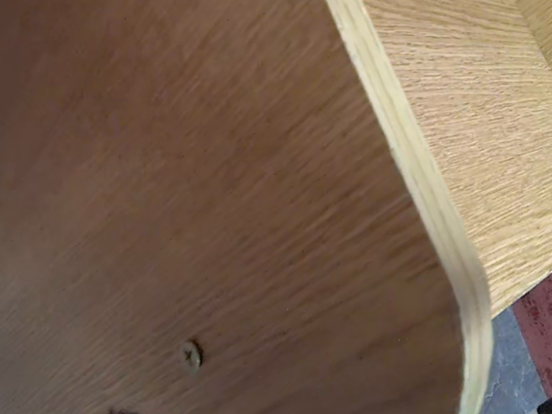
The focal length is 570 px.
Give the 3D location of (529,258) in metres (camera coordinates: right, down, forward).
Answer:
(0.118, 0.024, 0.252)

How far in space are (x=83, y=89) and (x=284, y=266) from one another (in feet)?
0.305

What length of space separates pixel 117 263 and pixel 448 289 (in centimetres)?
11.4

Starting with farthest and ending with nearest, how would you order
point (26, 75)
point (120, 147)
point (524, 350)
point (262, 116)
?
point (524, 350) → point (26, 75) → point (120, 147) → point (262, 116)

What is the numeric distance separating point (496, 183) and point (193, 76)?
175mm

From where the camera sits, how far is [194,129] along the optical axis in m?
0.145

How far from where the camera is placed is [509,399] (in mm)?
708

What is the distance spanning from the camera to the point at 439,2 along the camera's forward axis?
30.0 cm

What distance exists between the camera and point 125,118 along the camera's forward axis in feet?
0.554

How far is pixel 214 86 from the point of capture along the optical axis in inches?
5.35

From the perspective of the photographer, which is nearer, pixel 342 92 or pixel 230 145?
pixel 342 92

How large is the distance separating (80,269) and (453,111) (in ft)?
0.555

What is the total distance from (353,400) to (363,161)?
0.147 feet

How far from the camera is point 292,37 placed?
114 millimetres

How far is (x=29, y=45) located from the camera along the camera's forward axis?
0.209 meters

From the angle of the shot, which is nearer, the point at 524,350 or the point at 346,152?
the point at 346,152

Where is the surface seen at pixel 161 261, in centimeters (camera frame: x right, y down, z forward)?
(-2.8, 1.2, 16.5)

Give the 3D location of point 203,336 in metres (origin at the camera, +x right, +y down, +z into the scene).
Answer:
(-0.016, 0.029, 0.155)

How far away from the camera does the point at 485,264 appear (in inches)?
9.14

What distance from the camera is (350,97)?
0.105 m

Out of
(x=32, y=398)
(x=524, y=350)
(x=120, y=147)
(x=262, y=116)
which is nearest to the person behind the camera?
(x=262, y=116)

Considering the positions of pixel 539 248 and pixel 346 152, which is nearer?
pixel 346 152

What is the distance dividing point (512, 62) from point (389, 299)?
271 millimetres
